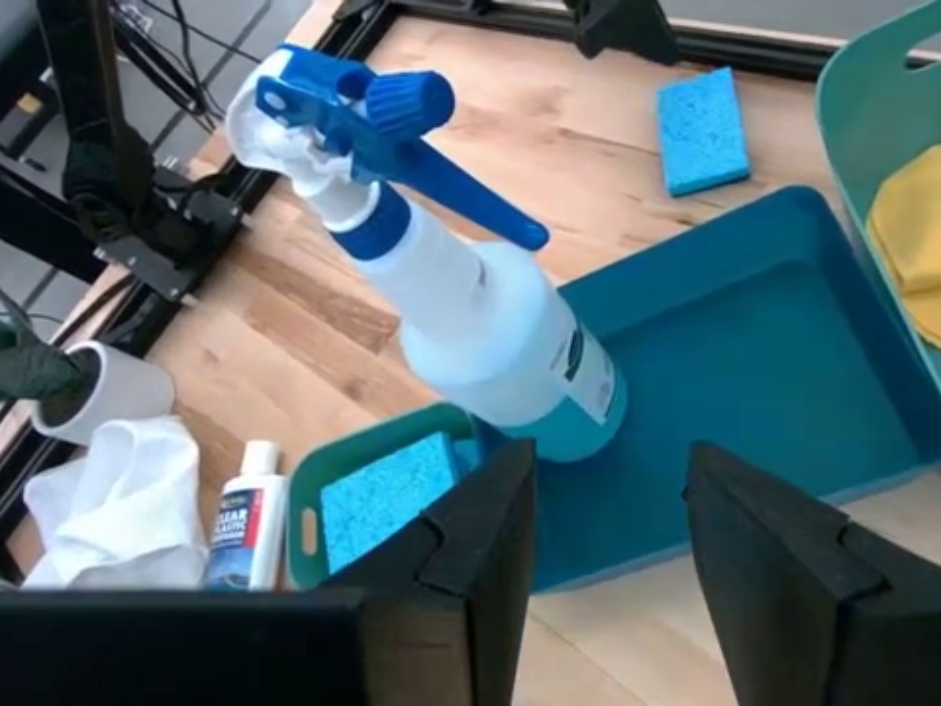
Say whether the arm needs to shift left or right to align with the spray bottle @ (485, 322).

left

how far forward must the claw go to be level with the spray bottle @ (485, 322)
(Unit: m) Just the number.

0.203

